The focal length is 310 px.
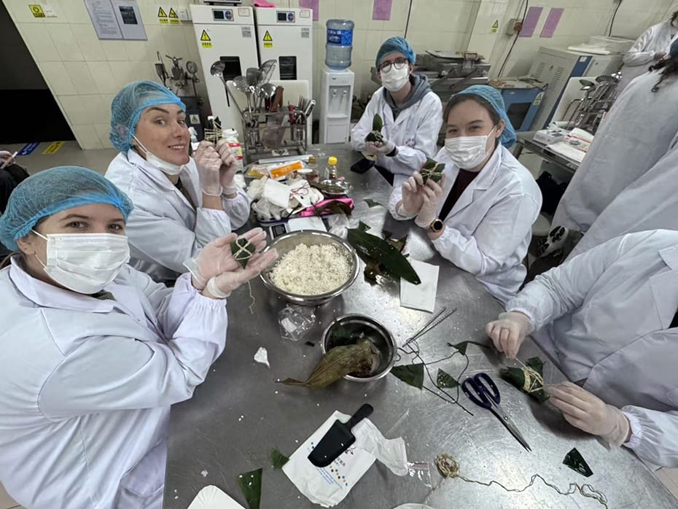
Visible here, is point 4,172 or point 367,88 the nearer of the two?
point 4,172

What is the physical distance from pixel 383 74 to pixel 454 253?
1.84 metres

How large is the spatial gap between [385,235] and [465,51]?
476 centimetres

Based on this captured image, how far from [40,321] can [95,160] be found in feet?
14.8

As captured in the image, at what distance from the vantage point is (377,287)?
140 centimetres

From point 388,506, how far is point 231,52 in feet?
14.8

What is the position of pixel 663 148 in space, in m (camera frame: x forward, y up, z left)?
(2.09, 0.68, -2.09)

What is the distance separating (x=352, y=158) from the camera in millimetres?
2546

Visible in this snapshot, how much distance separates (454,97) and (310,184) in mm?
938

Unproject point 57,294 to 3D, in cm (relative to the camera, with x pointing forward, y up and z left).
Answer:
(85, -11, 80)

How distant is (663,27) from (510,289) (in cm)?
465

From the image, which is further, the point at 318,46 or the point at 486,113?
the point at 318,46

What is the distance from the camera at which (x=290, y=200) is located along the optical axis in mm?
1816

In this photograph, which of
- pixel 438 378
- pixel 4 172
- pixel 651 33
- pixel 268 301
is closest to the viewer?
pixel 438 378

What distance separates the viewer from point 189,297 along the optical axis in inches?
43.2

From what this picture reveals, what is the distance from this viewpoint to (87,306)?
35.1 inches

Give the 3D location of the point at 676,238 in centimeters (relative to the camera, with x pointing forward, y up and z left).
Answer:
(116, 5, -121)

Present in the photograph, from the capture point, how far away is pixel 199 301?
1064mm

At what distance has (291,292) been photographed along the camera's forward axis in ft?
4.16

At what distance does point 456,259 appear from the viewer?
1534mm

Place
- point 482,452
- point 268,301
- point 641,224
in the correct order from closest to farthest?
point 482,452 → point 268,301 → point 641,224

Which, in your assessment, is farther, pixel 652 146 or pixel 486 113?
pixel 652 146

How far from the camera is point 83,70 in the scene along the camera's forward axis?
3.82 meters
